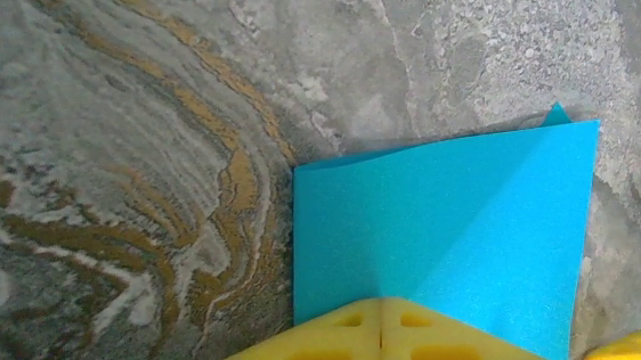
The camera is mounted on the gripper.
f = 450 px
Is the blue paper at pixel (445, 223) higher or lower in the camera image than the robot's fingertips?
The blue paper at pixel (445, 223) is higher in the camera image.
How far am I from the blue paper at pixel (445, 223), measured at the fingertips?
Around 3 centimeters to the blue paper at pixel (445, 223).
